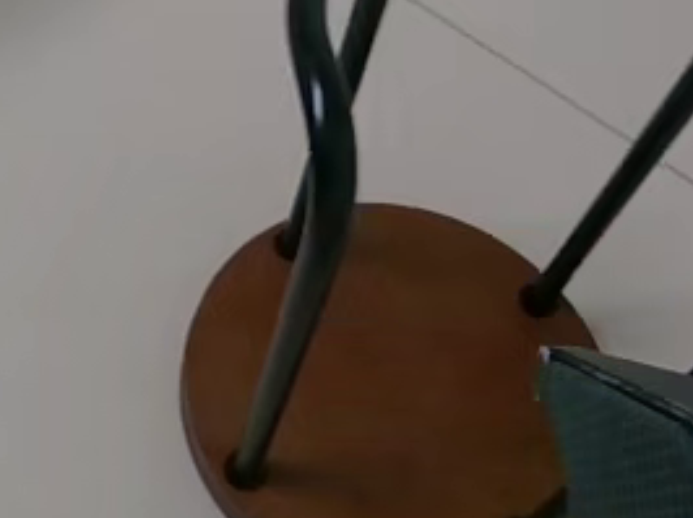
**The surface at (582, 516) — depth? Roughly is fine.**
0.10 meters.

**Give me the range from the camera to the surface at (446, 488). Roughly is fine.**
0.24 meters.

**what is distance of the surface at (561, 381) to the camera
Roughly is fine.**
0.11 meters.

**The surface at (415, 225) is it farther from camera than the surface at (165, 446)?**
Yes.

